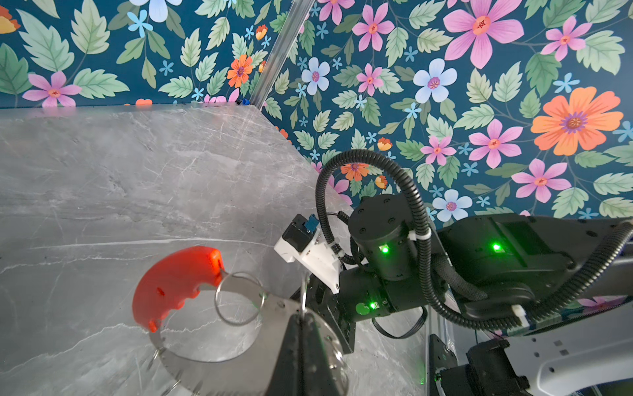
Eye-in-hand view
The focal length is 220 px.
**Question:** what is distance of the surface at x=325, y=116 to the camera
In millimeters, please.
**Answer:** Approx. 664 millimeters.

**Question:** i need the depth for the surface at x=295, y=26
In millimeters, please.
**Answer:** Approx. 594 millimeters.

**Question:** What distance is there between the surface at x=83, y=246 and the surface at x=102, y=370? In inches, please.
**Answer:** Approx. 4.9 inches.

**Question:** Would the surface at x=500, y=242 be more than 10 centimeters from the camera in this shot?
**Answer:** Yes.

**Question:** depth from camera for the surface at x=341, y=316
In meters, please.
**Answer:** Approx. 0.244 meters.

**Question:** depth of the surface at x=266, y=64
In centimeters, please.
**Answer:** Approx. 64.7 centimeters.

